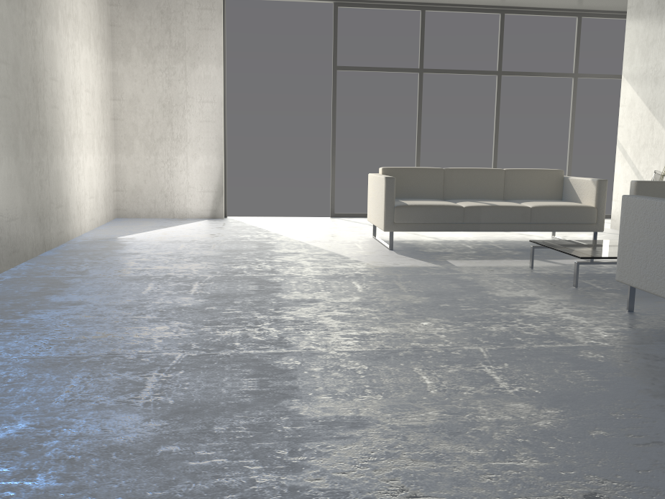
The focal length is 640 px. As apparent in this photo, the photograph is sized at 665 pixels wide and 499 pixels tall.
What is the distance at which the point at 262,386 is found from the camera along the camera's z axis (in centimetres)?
215

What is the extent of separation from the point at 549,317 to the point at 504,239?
2.92 meters

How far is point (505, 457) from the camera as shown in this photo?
167 cm

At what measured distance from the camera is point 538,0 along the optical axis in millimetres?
7116

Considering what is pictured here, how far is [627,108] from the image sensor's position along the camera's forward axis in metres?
6.63

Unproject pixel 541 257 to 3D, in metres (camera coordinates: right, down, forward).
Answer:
(1.62, 0.06, 4.95)

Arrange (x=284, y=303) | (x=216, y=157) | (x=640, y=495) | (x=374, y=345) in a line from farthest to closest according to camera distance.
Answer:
(x=216, y=157), (x=284, y=303), (x=374, y=345), (x=640, y=495)

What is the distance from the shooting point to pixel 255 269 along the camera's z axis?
13.9ft

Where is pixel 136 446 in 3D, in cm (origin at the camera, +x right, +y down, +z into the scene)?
(-52, 52, 170)

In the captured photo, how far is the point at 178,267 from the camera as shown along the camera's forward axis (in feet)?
14.0

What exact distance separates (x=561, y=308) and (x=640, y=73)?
13.7ft

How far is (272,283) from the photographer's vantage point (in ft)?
12.5

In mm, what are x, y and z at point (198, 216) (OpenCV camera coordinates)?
(-1538, -383, 7287)

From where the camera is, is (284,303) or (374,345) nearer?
(374,345)

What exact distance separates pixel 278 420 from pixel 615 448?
0.94 meters

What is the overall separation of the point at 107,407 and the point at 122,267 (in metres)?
2.43

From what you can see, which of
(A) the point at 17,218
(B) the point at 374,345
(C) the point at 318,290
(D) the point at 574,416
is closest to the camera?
(D) the point at 574,416

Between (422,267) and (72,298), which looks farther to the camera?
(422,267)

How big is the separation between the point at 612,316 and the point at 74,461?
2.55 meters

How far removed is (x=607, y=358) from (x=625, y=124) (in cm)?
494

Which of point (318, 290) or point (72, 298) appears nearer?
point (72, 298)

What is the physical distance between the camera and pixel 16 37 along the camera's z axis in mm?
4203

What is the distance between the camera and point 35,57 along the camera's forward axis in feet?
15.0
